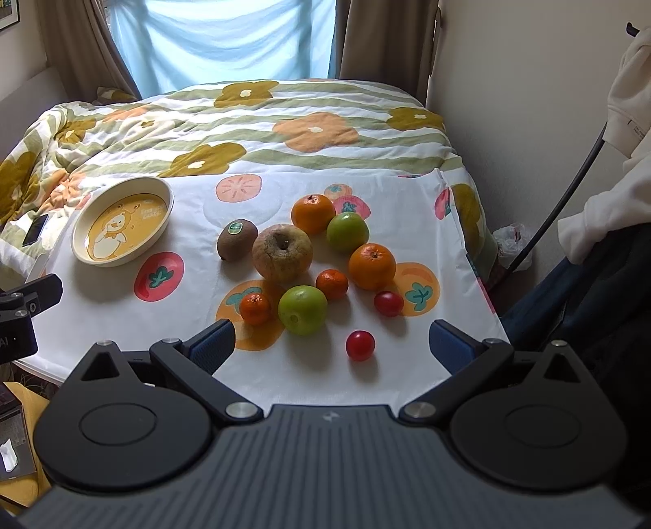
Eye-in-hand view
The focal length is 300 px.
(1) How far does the kiwi seen at (237, 239) lie from the point of view of this shot?
Solution: around 15.2 in
(2) which of the wrinkled brown apple seen at (282, 253) and the cream bowl seen at (122, 224) does the camera see from farther away
Solution: the cream bowl
(3) What's the distance between the kiwi seen at (237, 239) and the spot at pixel (300, 287)?
Solution: around 4.6 in
(4) Based on this photo, what's the distance between the cream bowl seen at (122, 224) and the wrinkled brown apple seen at (282, 253)?
Solution: around 12.3 in
(5) What's the straight distance from the spot at pixel (138, 134) over to the spot at pixel (88, 138)?
Solution: around 11.5 in
(6) whether the spot at pixel (300, 287) is farther from the viewer than the spot at pixel (545, 132)
Solution: no
(7) Tell me how much more distant the spot at pixel (86, 121) is than the spot at pixel (352, 186).
Solution: around 19.5 in
(8) Distance of the spot at pixel (86, 121) relative to the spot at pixel (352, 186)?
Solution: around 55.5 in
